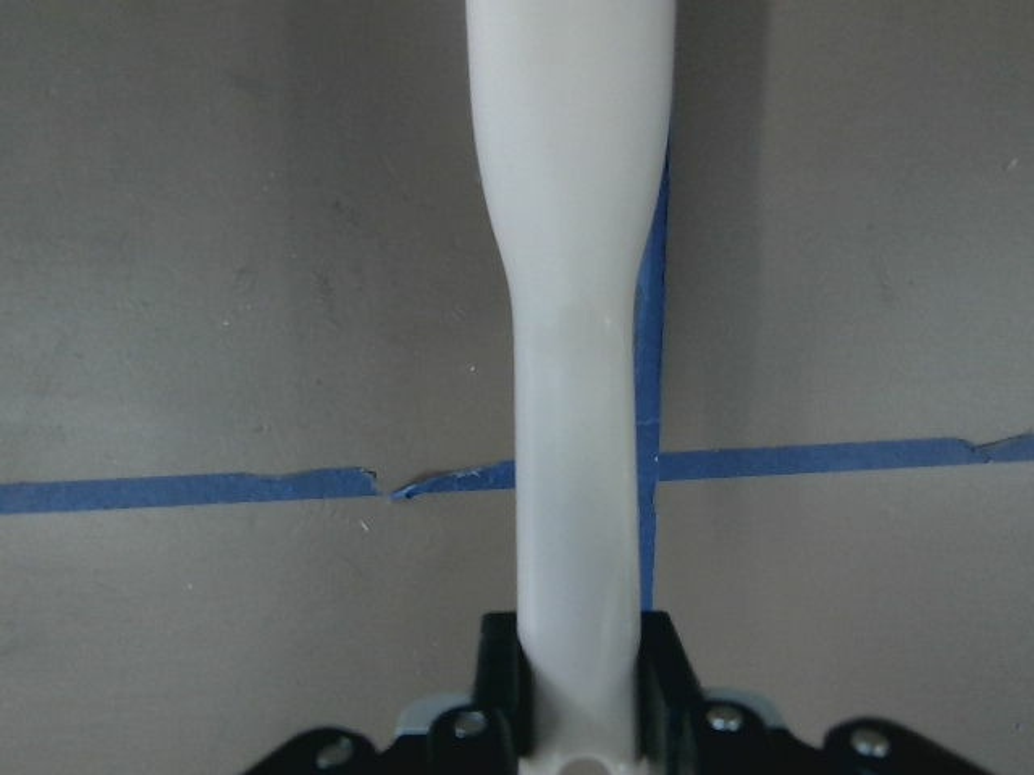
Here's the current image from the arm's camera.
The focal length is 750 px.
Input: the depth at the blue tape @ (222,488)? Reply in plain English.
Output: Measured from the camera, the blue tape @ (222,488) is 22.6 cm away.
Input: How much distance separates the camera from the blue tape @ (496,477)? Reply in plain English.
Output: Along the camera's viewing axis, the blue tape @ (496,477) is 23.1 cm out.
